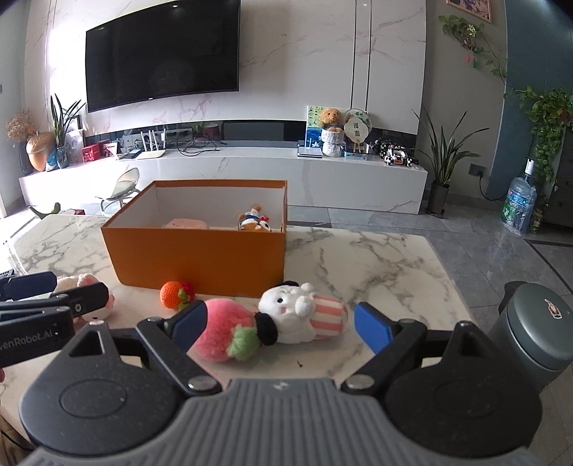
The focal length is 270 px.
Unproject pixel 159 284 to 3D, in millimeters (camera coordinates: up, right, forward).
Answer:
(-72, -204, 410)

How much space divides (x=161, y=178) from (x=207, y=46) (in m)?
0.897

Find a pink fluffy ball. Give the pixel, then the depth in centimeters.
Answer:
(222,330), 28.7 centimeters

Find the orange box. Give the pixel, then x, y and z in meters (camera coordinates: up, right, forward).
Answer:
(200, 258), at (-0.025, -0.118, 0.376)

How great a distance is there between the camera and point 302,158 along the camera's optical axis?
1.506 metres

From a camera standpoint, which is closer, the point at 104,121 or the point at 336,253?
the point at 336,253

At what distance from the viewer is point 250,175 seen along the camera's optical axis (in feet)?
5.154

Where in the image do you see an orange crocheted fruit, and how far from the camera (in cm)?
[175, 293], 36.3 cm

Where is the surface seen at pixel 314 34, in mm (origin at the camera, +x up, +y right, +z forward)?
(1277, 203, 1287)

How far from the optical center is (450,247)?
4.297 feet

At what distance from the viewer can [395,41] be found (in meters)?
1.248

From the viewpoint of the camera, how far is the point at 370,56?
4.381ft

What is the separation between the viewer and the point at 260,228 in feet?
1.534

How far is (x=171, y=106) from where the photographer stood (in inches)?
61.88

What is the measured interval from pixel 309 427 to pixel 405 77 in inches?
75.30

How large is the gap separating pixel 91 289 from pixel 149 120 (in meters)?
1.828

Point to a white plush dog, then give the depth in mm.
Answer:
(298, 318), 307 mm

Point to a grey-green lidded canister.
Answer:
(537, 330)

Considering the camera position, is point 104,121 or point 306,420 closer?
point 306,420

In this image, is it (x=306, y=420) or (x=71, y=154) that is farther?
(x=71, y=154)

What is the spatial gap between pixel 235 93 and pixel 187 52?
43.1cm

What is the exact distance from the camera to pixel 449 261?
119.2cm
